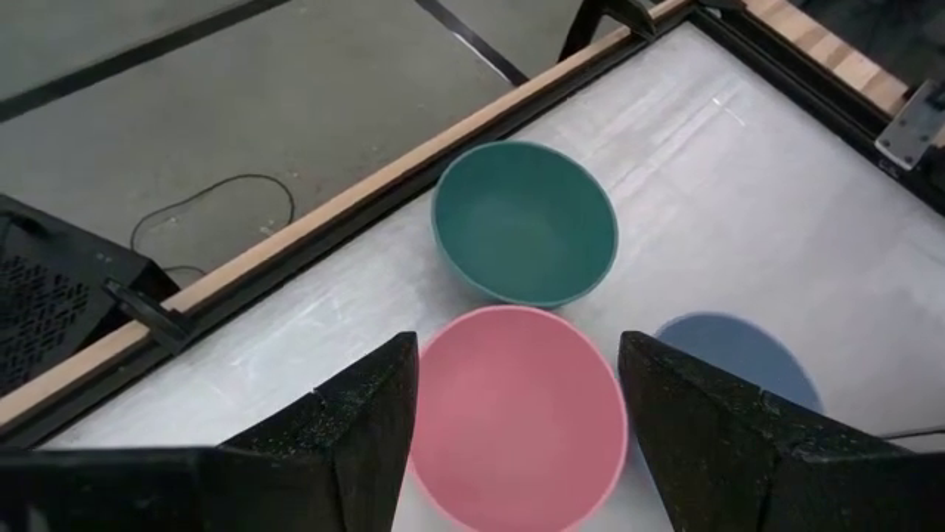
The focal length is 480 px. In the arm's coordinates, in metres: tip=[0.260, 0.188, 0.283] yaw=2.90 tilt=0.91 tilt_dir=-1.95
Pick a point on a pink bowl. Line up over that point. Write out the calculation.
Pink bowl: at (520, 430)
Spot straight below the gripper: (430, 488)
Error right in the picture ≈ 0.069 m
Error up in the picture ≈ 0.045 m
Picture right, in the arm's axes = (cos(yaw), sin(yaw)) = (cos(2.90), sin(2.90)) = (-0.971, 0.239)
Picture up, in the arm's axes = (-sin(yaw), cos(yaw)) = (-0.239, -0.971)
Move = error right × picture right + error up × picture up = 0.069 × (-0.971, 0.239) + 0.045 × (-0.239, -0.971) = (-0.078, -0.027) m
Goal = tip + move = (0.260, 0.188) + (-0.078, -0.027) = (0.182, 0.161) m
Distance to move = √((-0.078)² + (-0.027)²) = 0.083 m
Lined up to begin with (within 0.02 m)? 0.083 ≥ 0.02, so no
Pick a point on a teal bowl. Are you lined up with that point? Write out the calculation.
Teal bowl: at (523, 212)
Spot straight below the gripper: (430, 488)
Error right in the picture ≈ 0.073 m
Error up in the picture ≈ 0.233 m
Picture right, in the arm's axes = (cos(yaw), sin(yaw)) = (cos(2.90), sin(2.90)) = (-0.971, 0.239)
Picture up, in the arm's axes = (-sin(yaw), cos(yaw)) = (-0.239, -0.971)
Move = error right × picture right + error up × picture up = 0.073 × (-0.971, 0.239) + 0.233 × (-0.239, -0.971) = (-0.127, -0.209) m
Goal = tip + move = (0.260, 0.188) + (-0.127, -0.209) = (0.133, -0.021) m
Distance to move = √((-0.127)² + (-0.209)²) = 0.245 m
Lined up (within 0.02 m)? 0.245 ≥ 0.02, so no
